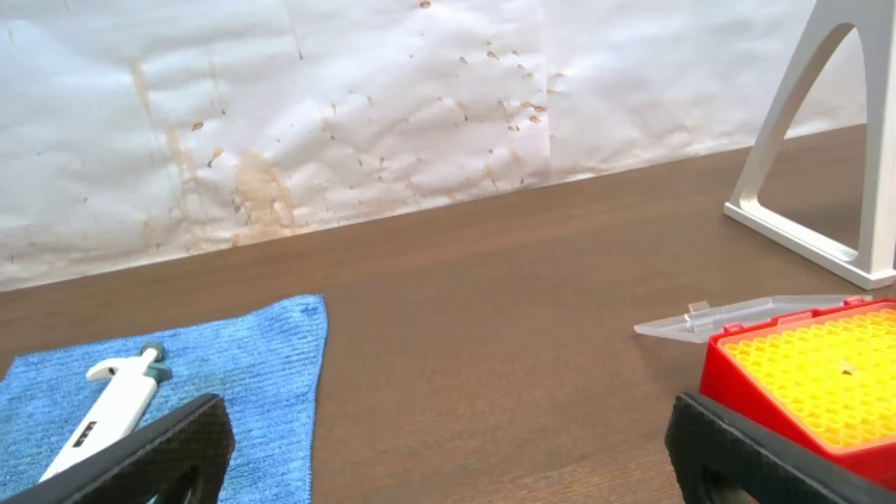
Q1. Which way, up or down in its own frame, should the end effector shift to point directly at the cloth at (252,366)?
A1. Shift down.

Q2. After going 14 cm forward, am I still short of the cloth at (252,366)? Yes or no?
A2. Yes

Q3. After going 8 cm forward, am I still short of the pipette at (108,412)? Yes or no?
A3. Yes

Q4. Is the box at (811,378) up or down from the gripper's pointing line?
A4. Move down.

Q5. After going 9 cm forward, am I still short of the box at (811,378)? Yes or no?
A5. Yes

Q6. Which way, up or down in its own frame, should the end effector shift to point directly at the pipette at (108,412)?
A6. It's down.

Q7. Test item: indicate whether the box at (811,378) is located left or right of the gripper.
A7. My answer: right.

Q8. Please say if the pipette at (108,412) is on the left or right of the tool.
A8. That's left.

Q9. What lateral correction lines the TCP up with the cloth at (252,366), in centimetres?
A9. From here, 16.9 cm left.

